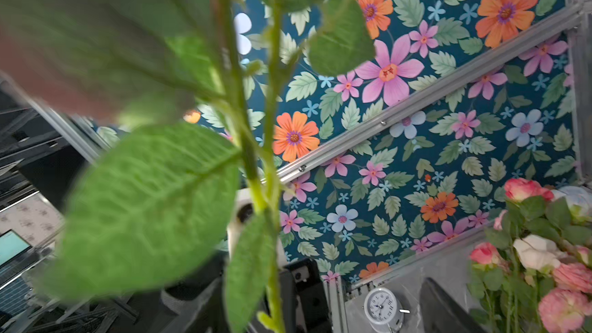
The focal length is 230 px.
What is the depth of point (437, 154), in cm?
57.7
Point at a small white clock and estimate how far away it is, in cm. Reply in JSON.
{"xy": [382, 309], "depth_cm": 53.9}
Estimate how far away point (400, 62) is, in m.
0.486
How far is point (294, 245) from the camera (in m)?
0.671
